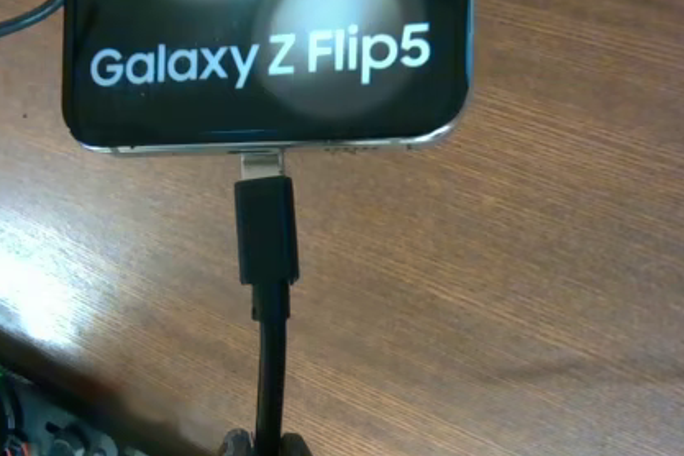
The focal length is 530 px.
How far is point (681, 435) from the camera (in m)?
0.255
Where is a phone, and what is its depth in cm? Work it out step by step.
Position in the image: (228, 59)
Edge pixels: (64, 61), (469, 61)
Size in the image = 469 - 64 = 405 px
True size ≈ 6.2 cm
Distance from the camera = focal length × true size / size in the image = 530 × 6.2 / 405 = 8.1 cm
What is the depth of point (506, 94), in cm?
27.9
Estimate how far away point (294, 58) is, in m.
0.079
